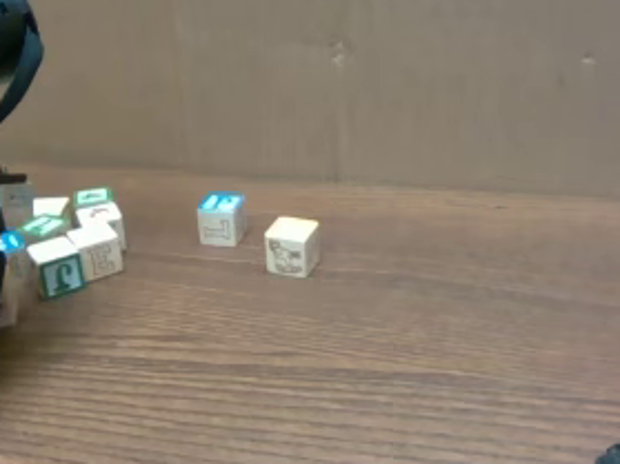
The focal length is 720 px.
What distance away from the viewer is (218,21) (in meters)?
0.62

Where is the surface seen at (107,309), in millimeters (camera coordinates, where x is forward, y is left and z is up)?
(474, 136, -52)

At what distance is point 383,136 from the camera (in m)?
0.63

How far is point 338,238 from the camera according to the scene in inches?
21.77

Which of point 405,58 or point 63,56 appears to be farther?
point 63,56

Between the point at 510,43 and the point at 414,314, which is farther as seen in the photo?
the point at 510,43

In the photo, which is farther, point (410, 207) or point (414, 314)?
point (410, 207)

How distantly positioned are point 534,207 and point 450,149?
0.08 meters

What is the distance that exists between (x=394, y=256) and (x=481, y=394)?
0.15m

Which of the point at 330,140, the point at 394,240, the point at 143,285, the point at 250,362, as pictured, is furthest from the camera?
the point at 330,140

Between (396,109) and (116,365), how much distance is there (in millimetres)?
324

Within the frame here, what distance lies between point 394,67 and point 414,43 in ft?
0.08

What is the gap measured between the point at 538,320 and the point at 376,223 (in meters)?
0.16

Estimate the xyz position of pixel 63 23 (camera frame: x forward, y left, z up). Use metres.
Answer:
(0.664, 0.236, 0.199)

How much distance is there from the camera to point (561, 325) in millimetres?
444

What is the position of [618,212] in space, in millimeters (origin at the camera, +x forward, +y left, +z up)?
(580, -237, 16)

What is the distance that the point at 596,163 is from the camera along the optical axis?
23.12 inches

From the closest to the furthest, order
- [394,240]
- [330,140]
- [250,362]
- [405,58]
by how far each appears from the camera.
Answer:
[250,362] < [394,240] < [405,58] < [330,140]

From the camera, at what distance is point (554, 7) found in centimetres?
54.7

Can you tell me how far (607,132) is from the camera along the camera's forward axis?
1.887 feet

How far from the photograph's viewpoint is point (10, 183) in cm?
41.9

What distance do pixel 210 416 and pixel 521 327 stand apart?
0.19 metres

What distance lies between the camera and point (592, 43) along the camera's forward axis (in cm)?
55.1
